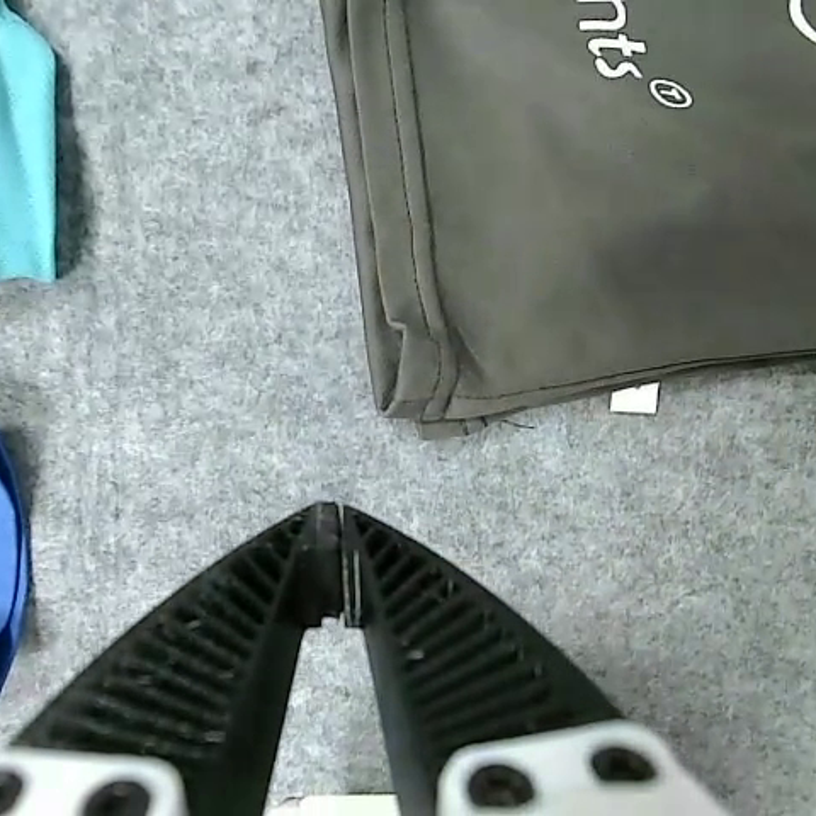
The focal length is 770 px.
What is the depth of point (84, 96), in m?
0.224
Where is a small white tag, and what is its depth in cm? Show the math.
Location: (633, 400)
Edges: (611, 398), (657, 398)
Apparent size = 657 - 611 = 46 px
Physical size ~ 1.3 cm
Distance from the camera = focal length * physical size / apparent size = 770 * 1.3 / 46 = 21.8 cm
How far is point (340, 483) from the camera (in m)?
0.237
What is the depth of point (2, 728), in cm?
25.1
